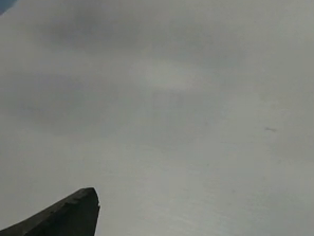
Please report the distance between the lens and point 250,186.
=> 35.8cm
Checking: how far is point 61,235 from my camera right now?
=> 12.1cm
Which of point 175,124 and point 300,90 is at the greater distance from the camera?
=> point 175,124
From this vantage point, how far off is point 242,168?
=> 36.3cm
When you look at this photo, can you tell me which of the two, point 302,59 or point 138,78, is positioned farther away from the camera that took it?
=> point 138,78
